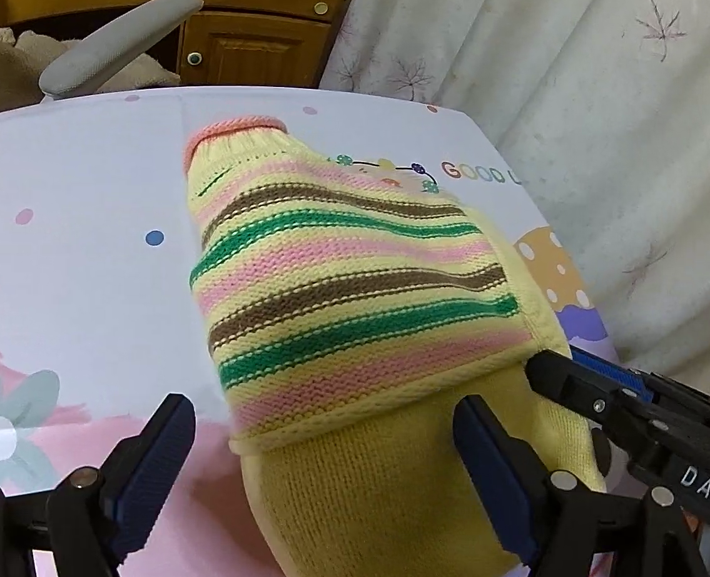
Operator: Which is the closer of the two, the surface at (548, 44) or the surface at (371, 415)?
Robot: surface at (371, 415)
Operator: How far does the camera sit from the surface at (428, 490), in cm? Number only.
Robot: 10.7
Operator: What's the z-distance of the surface at (291, 472) from the camera, in cm? Number only.
Robot: 9.9
Operator: Which is the more distant of the surface at (129, 213) and the surface at (491, 308)?
Robot: surface at (129, 213)
